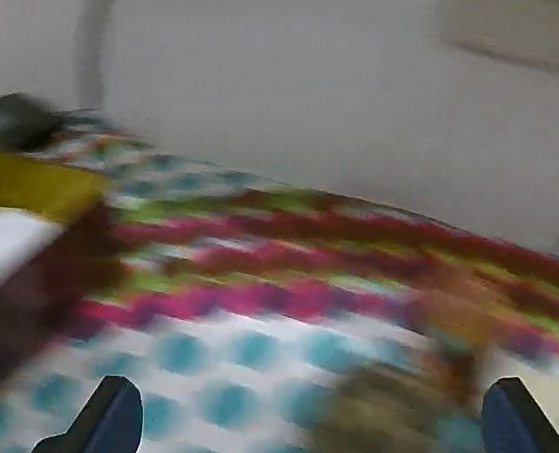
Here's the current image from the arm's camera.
Input: What distance is the tray seen at [8, 183] from the camera at? A rough figure will do.
Output: about 335 millimeters
Input: Tell me how far into the scene the point at [239, 293] sits, measured from the camera. A rough figure will do.
Output: about 287 millimeters
Input: Camera-to-point at [528, 174] range? A rough figure will do.
Output: about 297 millimeters
Input: what depth is the point at [230, 7] at
A rough figure will do.
Output: about 342 millimeters
Input: Is the point at [319, 162] less than 800 millimeters from the camera? (Y/N)
Output: Y
Input: Could you check if the point at [328, 208] is closer to the camera than 810 millimeters? (Y/N)
Output: Y
